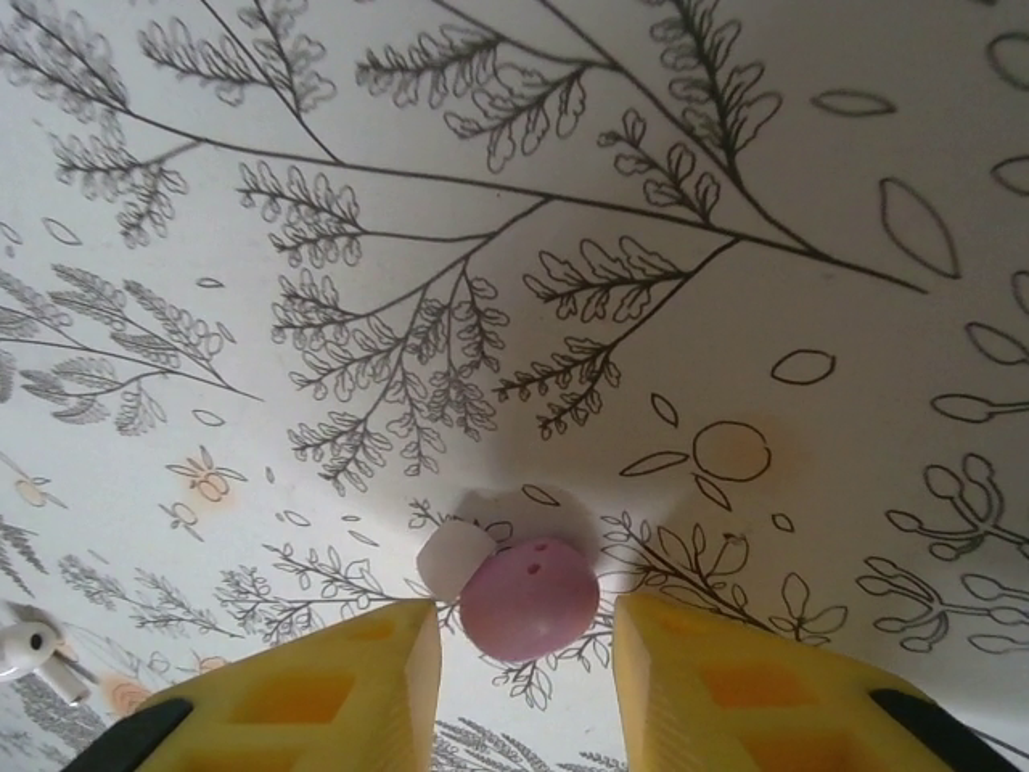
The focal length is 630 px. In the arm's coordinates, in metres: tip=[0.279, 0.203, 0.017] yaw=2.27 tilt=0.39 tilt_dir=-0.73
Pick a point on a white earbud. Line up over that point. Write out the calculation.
White earbud: pixel (32, 652)
Spot straight below the gripper: (527, 624)
Error right in the picture: about -0.152 m
Error up in the picture: about -0.075 m
Picture right, in the arm's axes = (cos(yaw), sin(yaw)) = (cos(2.27), sin(2.27)) = (-0.644, 0.765)
Picture up, in the arm's axes = (-sin(yaw), cos(yaw)) = (-0.765, -0.644)
Move = error right * picture right + error up * picture up = -0.152 * (-0.644, 0.765) + (-0.075) * (-0.765, -0.644) = (0.155, -0.068) m
Target = tip + move = (0.279, 0.203) + (0.155, -0.068) = (0.434, 0.135) m
Distance to move = sqrt(0.155^2 + (-0.068)^2) = 0.169 m
Lined up to begin with (within 0.02 m)? 0.169 >= 0.02, so no
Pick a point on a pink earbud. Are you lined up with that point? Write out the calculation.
Pink earbud: pixel (531, 599)
Spot straight below the gripper: (527, 624)
Error right in the picture: about 0.002 m
Error up in the picture: about 0.007 m
Picture right, in the arm's axes = (cos(yaw), sin(yaw)) = (cos(2.27), sin(2.27)) = (-0.644, 0.765)
Picture up, in the arm's axes = (-sin(yaw), cos(yaw)) = (-0.765, -0.644)
Move = error right * picture right + error up * picture up = 0.002 * (-0.644, 0.765) + 0.007 * (-0.765, -0.644) = (-0.007, -0.003) m
Target = tip + move = (0.279, 0.203) + (-0.007, -0.003) = (0.272, 0.200) m
Distance to move = sqrt((-0.007)^2 + (-0.003)^2) = 0.008 m
Lined up (within 0.02 m)? 0.008 < 0.02, so yes
